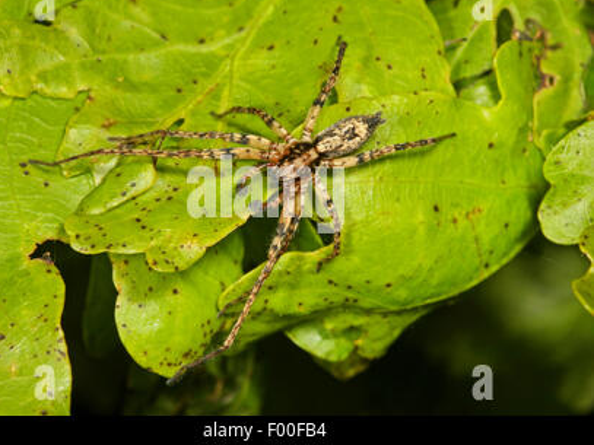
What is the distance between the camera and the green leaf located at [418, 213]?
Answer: 6.0 centimetres
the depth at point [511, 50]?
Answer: 6.2 centimetres
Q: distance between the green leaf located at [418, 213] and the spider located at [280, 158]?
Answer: 0.9 centimetres
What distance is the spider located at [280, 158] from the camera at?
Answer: 6.4 centimetres
